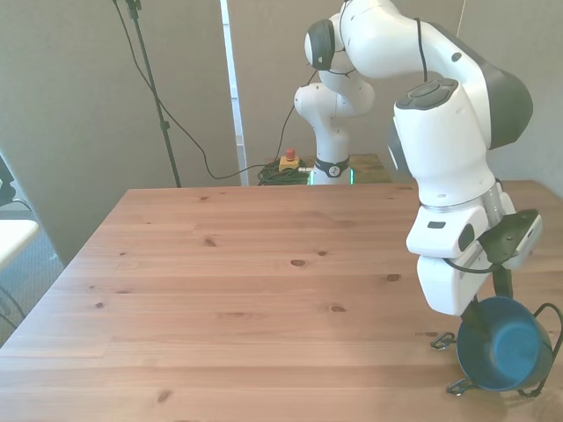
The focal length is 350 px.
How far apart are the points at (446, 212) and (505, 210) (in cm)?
13.3
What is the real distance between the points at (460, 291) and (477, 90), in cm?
25.3
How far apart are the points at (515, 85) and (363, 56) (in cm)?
24.9
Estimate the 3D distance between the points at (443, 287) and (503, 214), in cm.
16.4
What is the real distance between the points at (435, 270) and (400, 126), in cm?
17.3
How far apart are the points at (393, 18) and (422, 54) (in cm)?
7.9
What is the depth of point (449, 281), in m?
0.39
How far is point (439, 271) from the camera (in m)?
0.40
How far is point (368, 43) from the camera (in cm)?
57.7
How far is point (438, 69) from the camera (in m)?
0.55
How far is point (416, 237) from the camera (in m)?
0.42
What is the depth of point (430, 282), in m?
0.41
